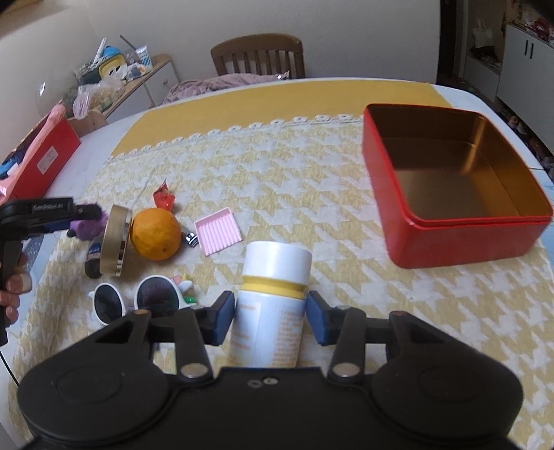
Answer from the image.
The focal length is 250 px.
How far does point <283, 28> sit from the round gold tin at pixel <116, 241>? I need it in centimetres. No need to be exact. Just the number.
113
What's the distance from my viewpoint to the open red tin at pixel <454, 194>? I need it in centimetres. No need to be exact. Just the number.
24
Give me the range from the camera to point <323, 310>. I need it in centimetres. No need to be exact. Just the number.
11
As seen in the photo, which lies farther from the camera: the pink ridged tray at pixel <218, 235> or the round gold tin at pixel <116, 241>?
pink ridged tray
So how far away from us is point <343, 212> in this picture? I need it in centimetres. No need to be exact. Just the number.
26
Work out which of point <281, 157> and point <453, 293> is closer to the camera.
point <453, 293>
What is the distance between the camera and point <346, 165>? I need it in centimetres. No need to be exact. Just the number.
30
